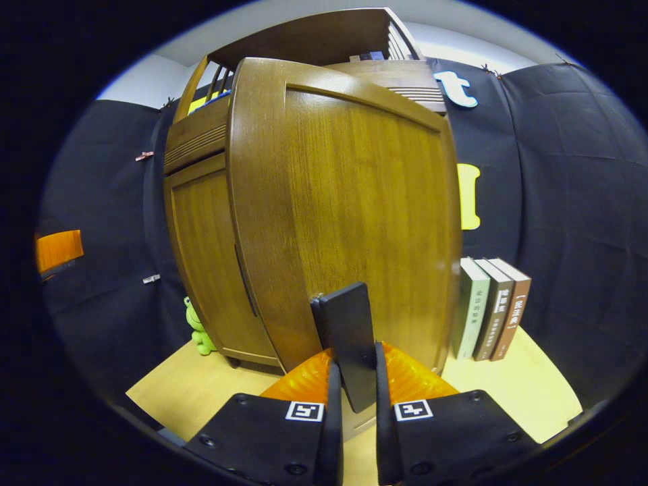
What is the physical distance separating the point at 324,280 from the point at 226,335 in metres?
0.430

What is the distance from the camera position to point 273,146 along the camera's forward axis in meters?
0.117

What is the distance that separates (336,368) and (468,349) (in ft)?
1.669

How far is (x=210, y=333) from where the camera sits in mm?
447

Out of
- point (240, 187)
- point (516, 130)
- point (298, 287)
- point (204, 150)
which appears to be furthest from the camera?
point (516, 130)

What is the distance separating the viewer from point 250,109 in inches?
4.04

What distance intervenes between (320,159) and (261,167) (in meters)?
0.046

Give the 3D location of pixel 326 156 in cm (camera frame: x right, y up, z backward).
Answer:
(0.0, 7.0, -14.3)

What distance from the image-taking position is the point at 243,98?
0.322ft

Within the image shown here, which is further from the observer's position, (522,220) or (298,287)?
(522,220)

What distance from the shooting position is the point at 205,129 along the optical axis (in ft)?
1.063

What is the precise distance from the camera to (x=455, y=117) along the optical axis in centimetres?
64.8

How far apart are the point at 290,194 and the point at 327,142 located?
0.054 m

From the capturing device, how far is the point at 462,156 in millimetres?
689

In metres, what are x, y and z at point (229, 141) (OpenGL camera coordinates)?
(-0.055, 0.063, -0.101)

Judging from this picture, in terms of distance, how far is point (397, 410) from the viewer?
2.19 inches

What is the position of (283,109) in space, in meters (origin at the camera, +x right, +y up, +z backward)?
(-0.030, 0.098, -0.115)

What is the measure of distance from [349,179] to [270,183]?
64 mm

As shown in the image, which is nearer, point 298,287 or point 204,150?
point 298,287

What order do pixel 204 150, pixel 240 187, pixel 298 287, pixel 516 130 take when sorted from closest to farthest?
pixel 240 187, pixel 298 287, pixel 204 150, pixel 516 130

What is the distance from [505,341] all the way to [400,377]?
48.9 centimetres

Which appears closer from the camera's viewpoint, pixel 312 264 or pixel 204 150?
pixel 312 264

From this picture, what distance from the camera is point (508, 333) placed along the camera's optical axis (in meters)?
0.319
